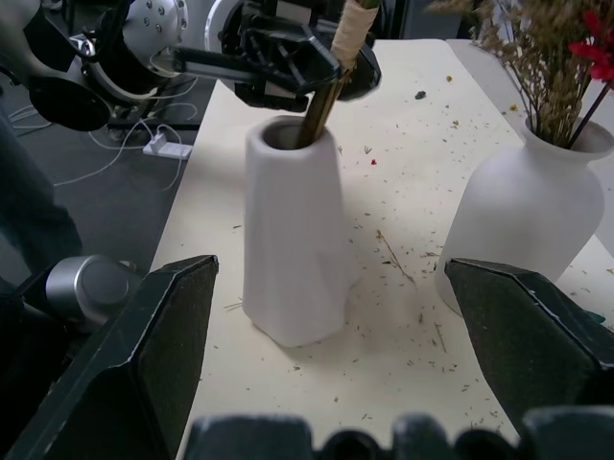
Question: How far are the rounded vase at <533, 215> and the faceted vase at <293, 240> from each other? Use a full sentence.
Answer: From the rounded vase at <533, 215> to the faceted vase at <293, 240> it is 13.0 centimetres.

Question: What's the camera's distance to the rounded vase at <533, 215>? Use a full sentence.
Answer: The distance between the camera and the rounded vase at <533, 215> comes out to 20.1 centimetres.

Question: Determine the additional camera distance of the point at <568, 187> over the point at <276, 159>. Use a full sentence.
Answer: The camera's distance to the point at <568, 187> is greater than its distance to the point at <276, 159> by 2.6 centimetres.

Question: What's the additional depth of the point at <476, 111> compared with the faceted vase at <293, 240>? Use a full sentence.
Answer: The point at <476, 111> is more remote from the camera than the faceted vase at <293, 240> by 30.5 centimetres.

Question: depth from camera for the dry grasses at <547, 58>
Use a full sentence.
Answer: From where the picture was taken, the dry grasses at <547, 58> are about 16.5 centimetres away.

